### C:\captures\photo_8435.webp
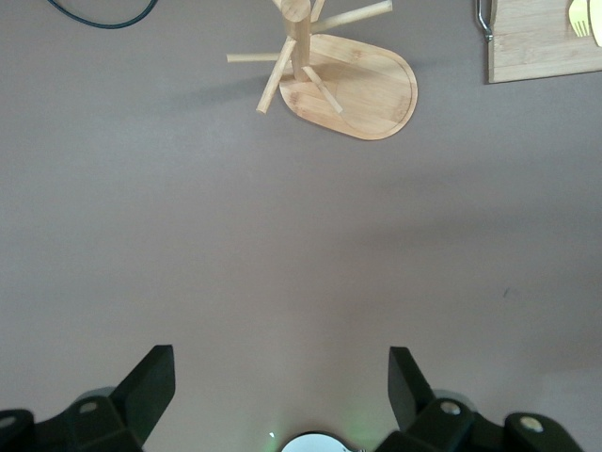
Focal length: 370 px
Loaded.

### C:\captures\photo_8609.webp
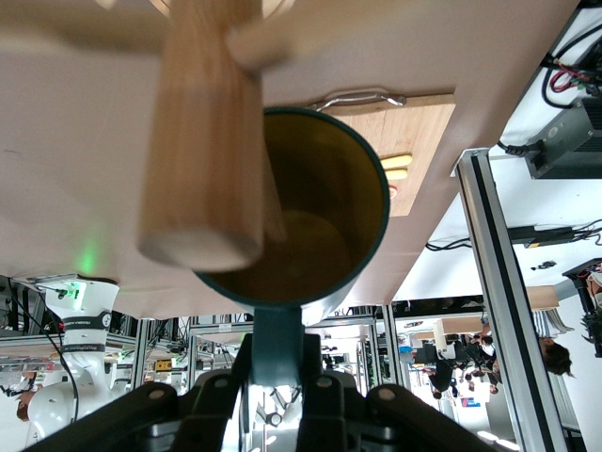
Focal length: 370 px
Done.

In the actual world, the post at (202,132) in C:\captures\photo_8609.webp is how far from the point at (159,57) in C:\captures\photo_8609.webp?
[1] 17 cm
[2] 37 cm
2
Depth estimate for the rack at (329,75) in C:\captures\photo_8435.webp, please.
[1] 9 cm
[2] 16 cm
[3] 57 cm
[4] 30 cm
3
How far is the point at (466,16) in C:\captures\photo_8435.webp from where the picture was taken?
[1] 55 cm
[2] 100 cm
1
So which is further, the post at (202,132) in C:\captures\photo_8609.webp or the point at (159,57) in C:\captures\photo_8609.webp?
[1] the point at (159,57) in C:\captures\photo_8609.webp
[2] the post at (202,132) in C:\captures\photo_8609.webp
1
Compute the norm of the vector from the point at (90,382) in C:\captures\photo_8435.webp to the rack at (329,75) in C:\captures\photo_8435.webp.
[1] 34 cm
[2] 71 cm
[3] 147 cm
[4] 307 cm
2
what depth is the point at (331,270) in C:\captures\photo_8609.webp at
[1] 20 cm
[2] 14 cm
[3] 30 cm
1
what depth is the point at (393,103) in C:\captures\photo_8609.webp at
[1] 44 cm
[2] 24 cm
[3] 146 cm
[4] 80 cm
1
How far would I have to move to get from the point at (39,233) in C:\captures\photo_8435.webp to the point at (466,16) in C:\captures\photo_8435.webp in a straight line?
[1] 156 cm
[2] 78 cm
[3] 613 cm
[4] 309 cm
2
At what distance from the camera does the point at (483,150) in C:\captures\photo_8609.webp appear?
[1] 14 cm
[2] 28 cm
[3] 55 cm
3
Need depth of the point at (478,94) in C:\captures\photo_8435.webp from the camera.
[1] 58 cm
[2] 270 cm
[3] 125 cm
1
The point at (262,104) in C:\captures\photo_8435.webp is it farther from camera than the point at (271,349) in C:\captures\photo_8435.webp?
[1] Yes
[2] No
2
